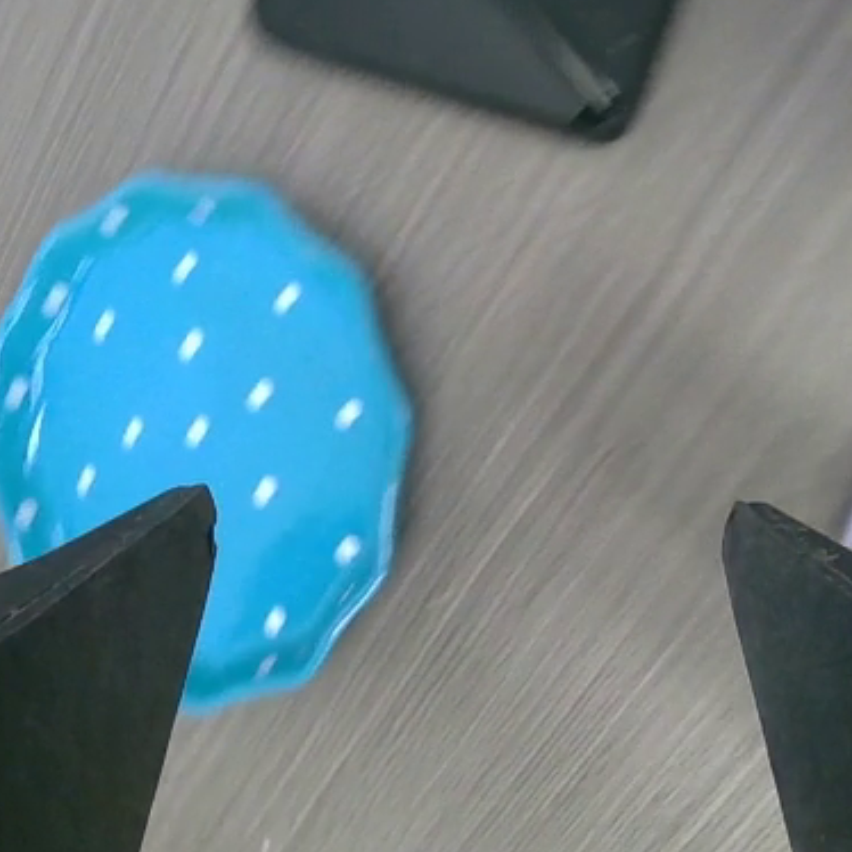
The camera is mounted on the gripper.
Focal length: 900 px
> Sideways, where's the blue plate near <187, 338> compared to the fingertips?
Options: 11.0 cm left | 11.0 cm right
11.0 cm left
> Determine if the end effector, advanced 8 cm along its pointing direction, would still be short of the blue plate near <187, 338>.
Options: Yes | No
Yes
